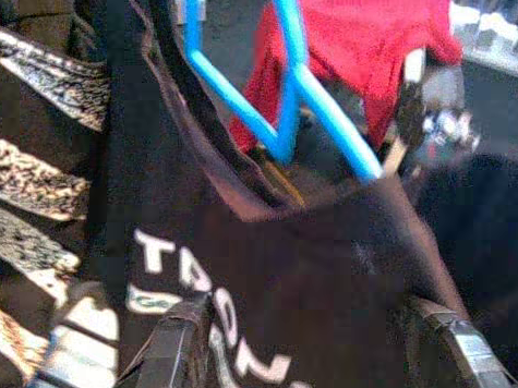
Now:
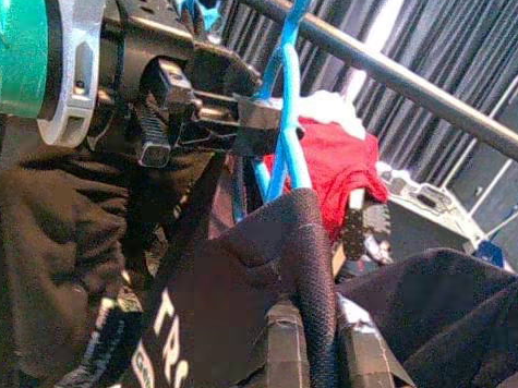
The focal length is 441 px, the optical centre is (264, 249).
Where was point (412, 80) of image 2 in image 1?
out of view
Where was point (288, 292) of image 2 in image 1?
on the gripper
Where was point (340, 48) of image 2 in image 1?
out of view
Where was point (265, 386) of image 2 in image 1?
on the gripper
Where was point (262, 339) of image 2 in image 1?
on the gripper
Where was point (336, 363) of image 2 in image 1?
on the gripper
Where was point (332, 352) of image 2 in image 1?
on the gripper
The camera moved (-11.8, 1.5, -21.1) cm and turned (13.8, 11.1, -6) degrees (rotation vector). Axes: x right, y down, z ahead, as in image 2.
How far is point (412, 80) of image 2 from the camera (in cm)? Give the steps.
In image 1: out of view, so can't triangulate
Depth by eye ≈ 35.0 cm
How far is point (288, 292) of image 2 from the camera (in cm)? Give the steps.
In image 1: it moves with the camera, so can't triangulate
Depth by eye ≈ 10.1 cm
